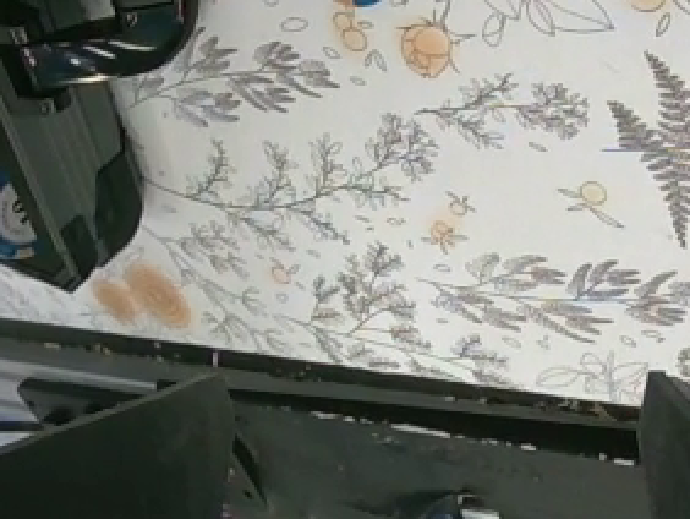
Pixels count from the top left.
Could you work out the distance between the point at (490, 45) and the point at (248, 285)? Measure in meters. About 0.187 m.
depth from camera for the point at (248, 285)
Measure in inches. About 16.7 in.
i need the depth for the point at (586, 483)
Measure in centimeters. About 36.7 cm.
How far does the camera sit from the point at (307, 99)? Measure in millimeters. About 329 mm.
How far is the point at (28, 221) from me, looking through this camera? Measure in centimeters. About 38.7 cm.
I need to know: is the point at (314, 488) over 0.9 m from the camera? No.
